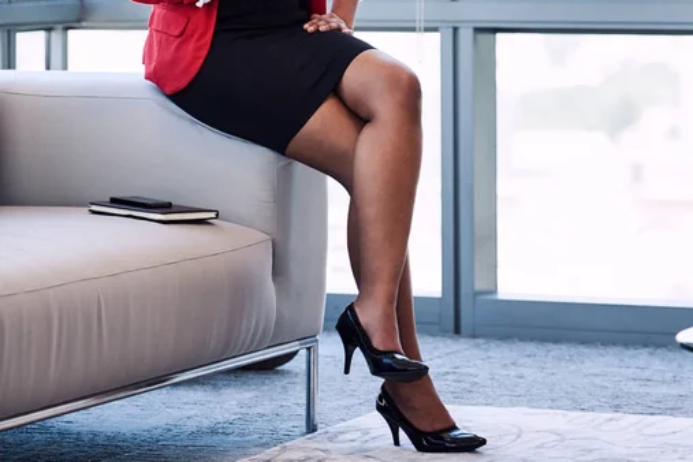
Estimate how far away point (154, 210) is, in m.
4.851
